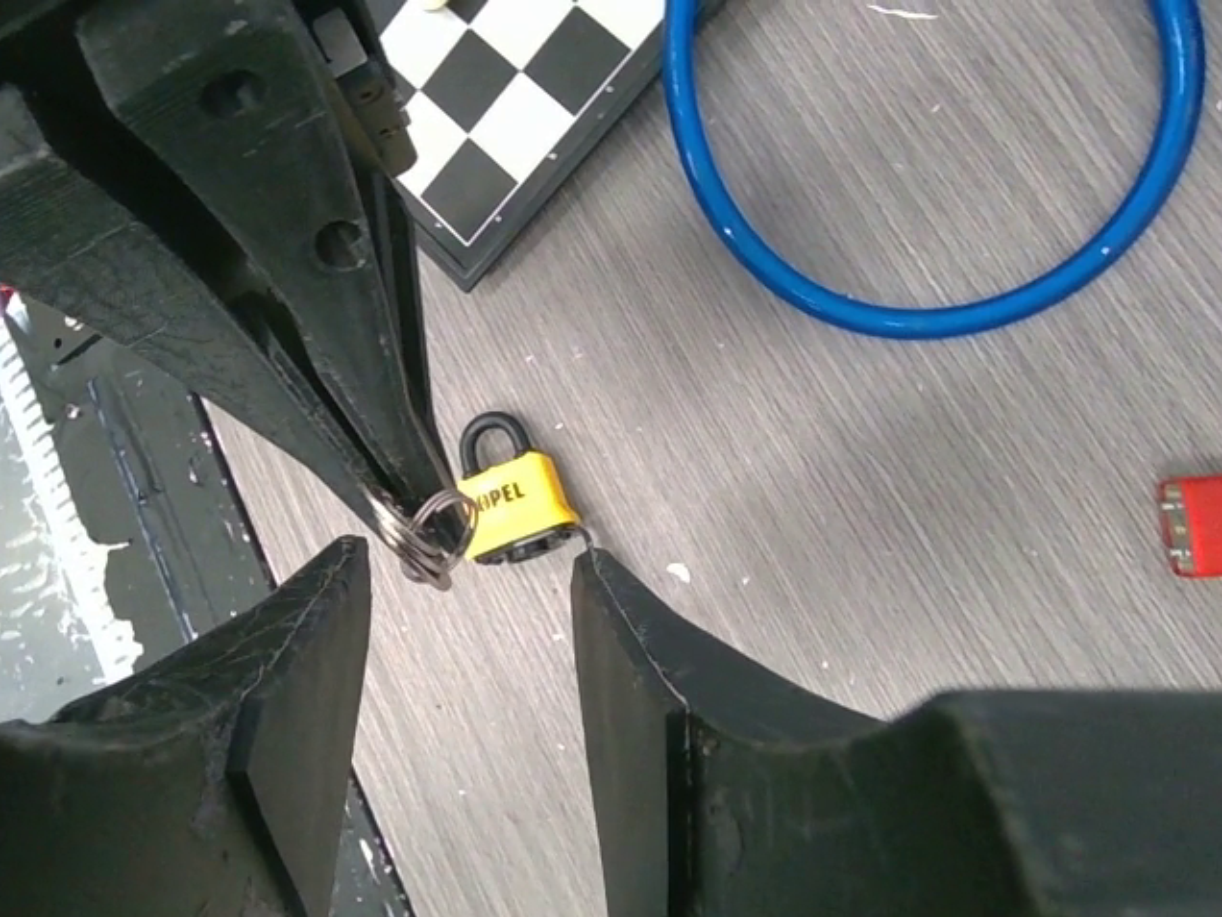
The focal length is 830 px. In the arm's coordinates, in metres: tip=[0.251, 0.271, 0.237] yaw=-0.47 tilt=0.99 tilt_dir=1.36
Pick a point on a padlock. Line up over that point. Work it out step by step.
Padlock: pixel (525, 514)
Going straight down, the gripper lands at: (671, 533)
Offset right in the picture ~ -0.057 m
Offset up in the picture ~ 0.008 m
Picture right, in the arm's axes = (cos(yaw), sin(yaw)) = (cos(-0.47), sin(-0.47)) = (0.892, -0.453)
Picture up, in the arm's axes = (-sin(yaw), cos(yaw)) = (0.453, 0.892)
Move = offset right * picture right + offset up * picture up = -0.057 * (0.892, -0.453) + 0.008 * (0.453, 0.892) = (-0.047, 0.033) m
Goal = tip + move = (0.251, 0.271) + (-0.047, 0.033) = (0.204, 0.304) m
Length of the move = sqrt((-0.047)**2 + 0.033**2) = 0.057 m
Lined up before moving (within 0.02 m)? 0.057 >= 0.02, so no
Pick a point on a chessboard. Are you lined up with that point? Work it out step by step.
Chessboard: pixel (525, 72)
Going straight down, the gripper lands at: (671, 533)
Offset right in the picture ~ -0.057 m
Offset up in the picture ~ 0.203 m
Picture right, in the arm's axes = (cos(yaw), sin(yaw)) = (cos(-0.47), sin(-0.47)) = (0.892, -0.453)
Picture up, in the arm's axes = (-sin(yaw), cos(yaw)) = (0.453, 0.892)
Move = offset right * picture right + offset up * picture up = -0.057 * (0.892, -0.453) + 0.203 * (0.453, 0.892) = (0.041, 0.207) m
Goal = tip + move = (0.251, 0.271) + (0.041, 0.207) = (0.292, 0.478) m
Length of the move = sqrt(0.041**2 + 0.207**2) = 0.211 m
Lined up (within 0.02 m)? 0.211 >= 0.02, so no
